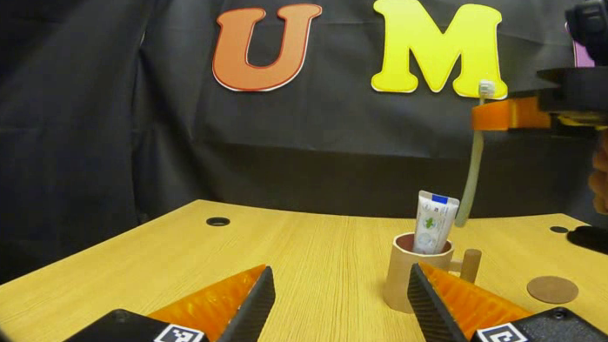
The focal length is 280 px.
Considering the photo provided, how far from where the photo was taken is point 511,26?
47.9cm

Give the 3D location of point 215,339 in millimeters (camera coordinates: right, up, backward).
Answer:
(-34, -67, -78)

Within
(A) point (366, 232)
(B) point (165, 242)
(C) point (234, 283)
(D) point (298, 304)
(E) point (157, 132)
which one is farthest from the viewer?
(E) point (157, 132)

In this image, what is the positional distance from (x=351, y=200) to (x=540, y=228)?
0.454 m

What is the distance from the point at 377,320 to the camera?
25.3 centimetres

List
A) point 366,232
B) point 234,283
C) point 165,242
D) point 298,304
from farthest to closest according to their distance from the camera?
point 366,232 > point 165,242 > point 298,304 > point 234,283

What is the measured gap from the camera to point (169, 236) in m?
0.441

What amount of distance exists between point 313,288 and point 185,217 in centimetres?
34.7

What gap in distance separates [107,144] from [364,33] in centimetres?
76.2

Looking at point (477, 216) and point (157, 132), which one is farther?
point (157, 132)

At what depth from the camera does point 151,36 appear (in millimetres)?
671

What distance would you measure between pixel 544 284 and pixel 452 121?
431 millimetres

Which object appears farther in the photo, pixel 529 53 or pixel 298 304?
pixel 529 53

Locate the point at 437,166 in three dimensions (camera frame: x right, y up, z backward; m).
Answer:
(0.292, 0.009, -0.564)

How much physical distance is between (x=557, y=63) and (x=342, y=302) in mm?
818

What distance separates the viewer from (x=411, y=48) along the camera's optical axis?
1.786ft

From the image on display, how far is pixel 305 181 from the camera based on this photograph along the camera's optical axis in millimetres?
628

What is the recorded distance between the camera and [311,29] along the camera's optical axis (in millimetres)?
594

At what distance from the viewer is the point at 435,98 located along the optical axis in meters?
0.548

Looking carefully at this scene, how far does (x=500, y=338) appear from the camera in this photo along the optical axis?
55 millimetres

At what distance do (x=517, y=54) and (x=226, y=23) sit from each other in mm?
774

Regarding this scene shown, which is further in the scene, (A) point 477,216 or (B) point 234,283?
(A) point 477,216

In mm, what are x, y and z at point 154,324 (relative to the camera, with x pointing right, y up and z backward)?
(-56, -62, -74)
